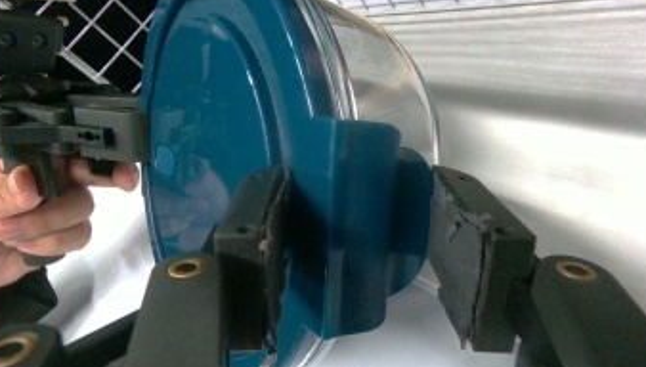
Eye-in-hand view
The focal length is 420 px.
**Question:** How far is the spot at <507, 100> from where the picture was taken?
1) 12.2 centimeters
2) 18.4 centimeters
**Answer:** 2) 18.4 centimeters

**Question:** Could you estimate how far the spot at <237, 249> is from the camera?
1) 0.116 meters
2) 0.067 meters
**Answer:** 2) 0.067 meters

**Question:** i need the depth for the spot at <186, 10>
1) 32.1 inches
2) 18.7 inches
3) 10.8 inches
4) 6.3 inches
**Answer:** 4) 6.3 inches

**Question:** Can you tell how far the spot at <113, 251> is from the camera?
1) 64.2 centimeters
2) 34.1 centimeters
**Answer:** 2) 34.1 centimeters

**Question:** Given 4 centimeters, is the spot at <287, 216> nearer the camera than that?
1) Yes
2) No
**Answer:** 2) No

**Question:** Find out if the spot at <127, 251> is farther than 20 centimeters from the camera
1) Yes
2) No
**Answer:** 1) Yes

